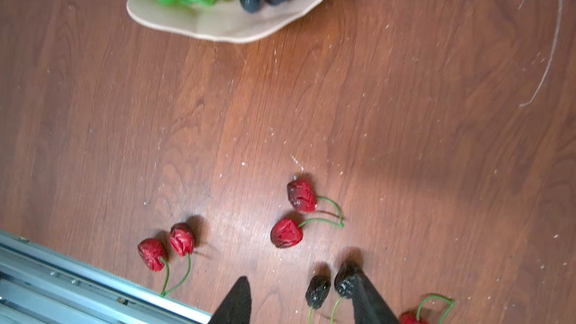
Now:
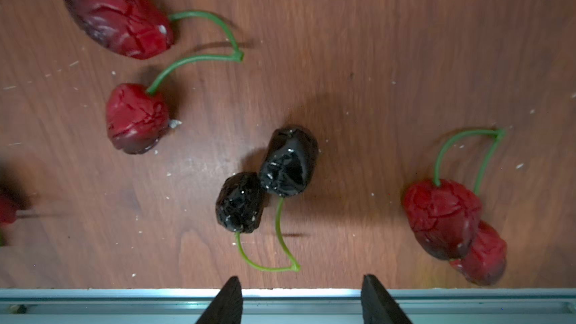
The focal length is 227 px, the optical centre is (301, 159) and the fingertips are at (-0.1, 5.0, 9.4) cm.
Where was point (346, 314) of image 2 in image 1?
out of view
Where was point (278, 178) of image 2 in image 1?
[347, 289]
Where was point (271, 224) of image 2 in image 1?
[323, 308]
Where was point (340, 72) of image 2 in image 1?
[381, 245]
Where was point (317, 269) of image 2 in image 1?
out of view
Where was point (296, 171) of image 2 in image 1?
[354, 288]
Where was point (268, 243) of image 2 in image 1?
[316, 318]
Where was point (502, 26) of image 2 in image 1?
[456, 254]
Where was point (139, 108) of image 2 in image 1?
[295, 233]
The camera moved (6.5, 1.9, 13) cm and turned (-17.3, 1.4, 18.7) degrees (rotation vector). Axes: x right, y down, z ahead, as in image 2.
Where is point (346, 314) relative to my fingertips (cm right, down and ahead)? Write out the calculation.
In image 1: out of view, so can't triangulate
Estimated depth ~ 16.0 cm
Right of the camera ~ 3.2 cm
Down from the camera ~ 10.2 cm
Offset = (right, down, depth) - fingertips = (3.2, 10.2, 16.0) - (-0.1, 5.0, 9.4) = (3.3, 5.2, 6.6) cm
Between the fingers? no
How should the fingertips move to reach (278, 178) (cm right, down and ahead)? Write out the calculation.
In image 1: (347, 289)
Lens distortion: small
Without the rotation = (347, 289) rotated by (17.3, -1.4, -18.7) degrees = (362, 192)
Disparity in x = 362 - 278 = 84 px
Pixels from centre = 362 - 301 = 61 px
Depth = (focal length * move right - pixels from centre * move ahead) / disparity = (227 * 6.5 - 61 * 13) / 84 = (1475.5 - 793) / 84 = 682.5 / 84 = 8.1 cm
Right of the camera = (x - centre x) * depth / focal length = (278 - 301) * 8.1 / 227 = -0.8 cm
Down from the camera = (y - centre y) * depth / focal length = (178 - 159) * 8.1 / 227 = 0.7 cm
Offset = (right, down, depth) - fingertips = (-0.8, 0.7, 8.1) - (-0.1, 5.0, 9.4) = (-0.7, -4.3, -1.3) cm
Between the fingers? no
